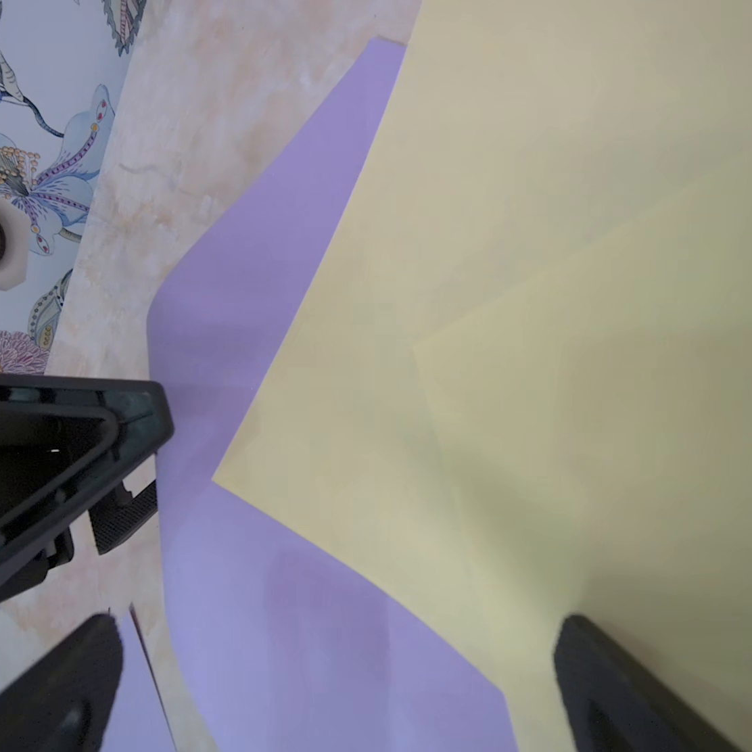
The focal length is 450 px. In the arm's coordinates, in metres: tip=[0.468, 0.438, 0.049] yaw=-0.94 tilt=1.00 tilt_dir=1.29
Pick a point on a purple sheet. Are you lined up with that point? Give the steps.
Purple sheet: pixel (350, 714)
Spot straight below the gripper: (432, 626)
Offset right in the image ≈ -0.030 m
Offset up in the image ≈ -0.026 m
Image right, in the arm's axes = (cos(yaw), sin(yaw)) = (cos(-0.94), sin(-0.94)) = (0.590, -0.808)
Image up, in the arm's axes = (-sin(yaw), cos(yaw)) = (0.808, 0.590)
Move = offset right × image right + offset up × image up = -0.030 × (0.590, -0.808) + (-0.026) × (0.808, 0.590) = (-0.039, 0.009) m
Goal = tip + move = (0.468, 0.438) + (-0.039, 0.009) = (0.429, 0.447) m
Length of the move = √((-0.039)² + 0.009²) = 0.040 m
Lined up (within 0.02 m)? 0.040 ≥ 0.02, so no
